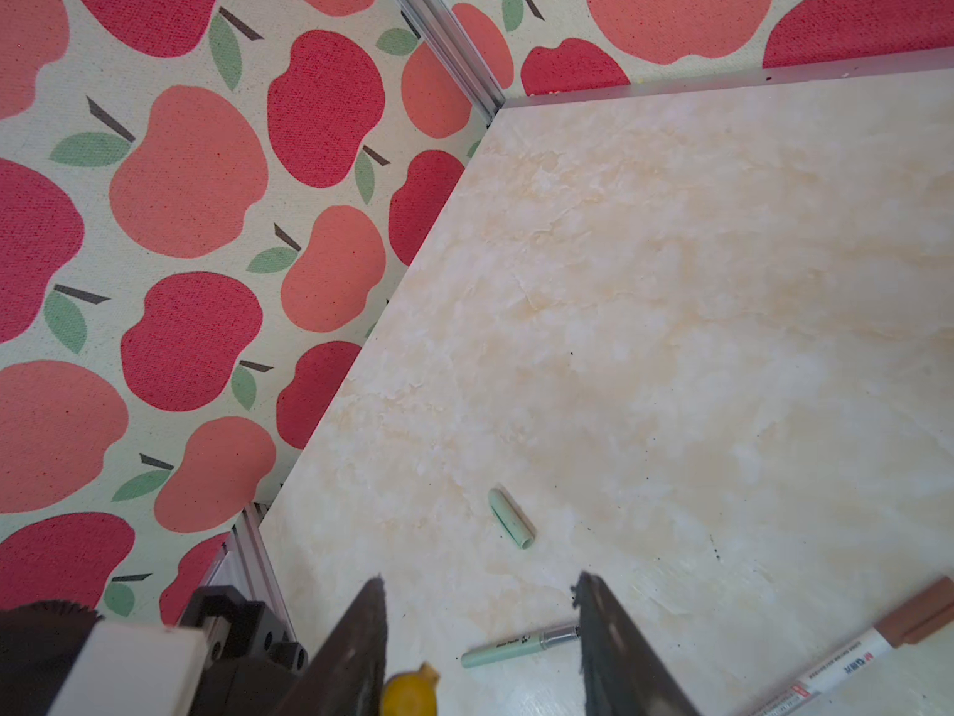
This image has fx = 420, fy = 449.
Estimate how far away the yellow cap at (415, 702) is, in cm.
8.4
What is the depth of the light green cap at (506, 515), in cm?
35.7
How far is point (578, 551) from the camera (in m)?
0.331
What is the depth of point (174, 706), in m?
0.083
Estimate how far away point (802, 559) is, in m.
0.249
